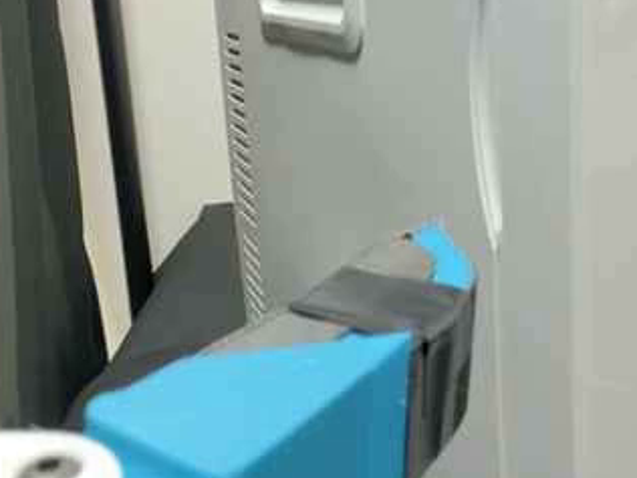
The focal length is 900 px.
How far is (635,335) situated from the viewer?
21.3 cm

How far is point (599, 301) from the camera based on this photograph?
0.685 ft

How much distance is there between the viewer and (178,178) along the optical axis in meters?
0.995

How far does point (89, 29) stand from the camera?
94.2cm

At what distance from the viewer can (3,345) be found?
0.730 metres

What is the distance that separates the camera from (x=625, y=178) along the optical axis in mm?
198

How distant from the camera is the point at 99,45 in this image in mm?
950
